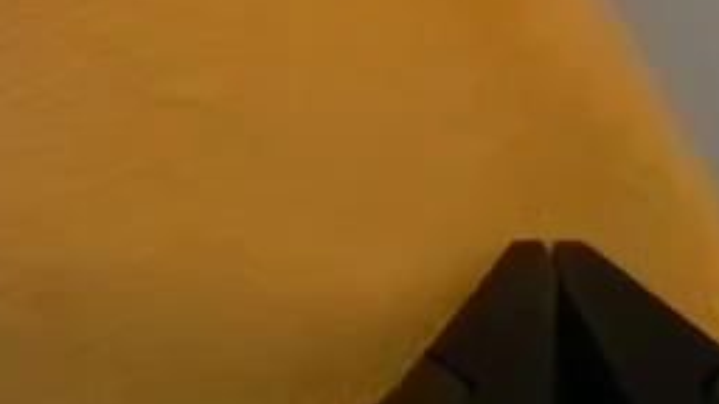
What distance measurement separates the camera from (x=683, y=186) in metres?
0.12

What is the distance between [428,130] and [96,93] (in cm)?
3.8

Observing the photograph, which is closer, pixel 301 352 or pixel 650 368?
pixel 650 368

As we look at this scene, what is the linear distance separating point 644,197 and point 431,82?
0.111 feet

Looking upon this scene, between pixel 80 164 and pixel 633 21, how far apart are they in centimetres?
7.6

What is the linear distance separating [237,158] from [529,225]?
3.7 centimetres

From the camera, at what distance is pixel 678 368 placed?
7.0cm

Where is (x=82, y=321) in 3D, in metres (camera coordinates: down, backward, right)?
(0.012, -0.099, -0.028)

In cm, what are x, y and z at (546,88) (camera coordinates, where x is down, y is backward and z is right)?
(-1.5, -11.8, 2.5)

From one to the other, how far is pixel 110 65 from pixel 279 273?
0.097ft

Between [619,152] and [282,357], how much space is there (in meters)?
0.05

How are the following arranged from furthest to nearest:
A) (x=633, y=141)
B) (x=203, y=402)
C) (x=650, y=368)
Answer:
(x=633, y=141) → (x=203, y=402) → (x=650, y=368)

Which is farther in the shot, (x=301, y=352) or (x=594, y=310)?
(x=301, y=352)

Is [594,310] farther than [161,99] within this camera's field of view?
No

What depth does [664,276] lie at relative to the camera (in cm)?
12.0

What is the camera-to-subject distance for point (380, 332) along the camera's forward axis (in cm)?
10.7

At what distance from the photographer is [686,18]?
0.427ft

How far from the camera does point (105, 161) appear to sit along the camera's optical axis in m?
0.10

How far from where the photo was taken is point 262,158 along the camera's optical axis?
0.11 m

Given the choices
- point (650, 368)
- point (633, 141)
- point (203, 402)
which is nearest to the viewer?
point (650, 368)

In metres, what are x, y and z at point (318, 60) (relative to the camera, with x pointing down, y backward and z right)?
(-0.017, -0.111, -0.005)

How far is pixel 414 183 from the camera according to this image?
0.11m

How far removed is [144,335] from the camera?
0.10m
